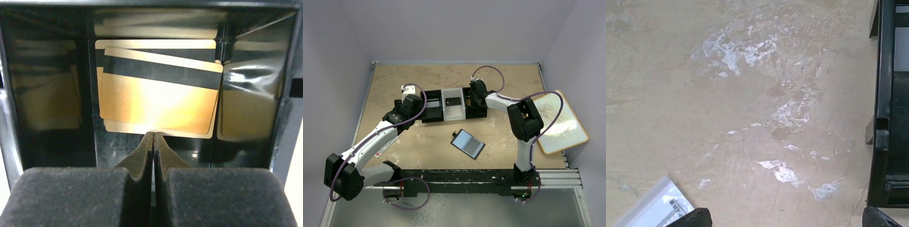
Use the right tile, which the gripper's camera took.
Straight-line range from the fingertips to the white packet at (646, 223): 20.2 cm.
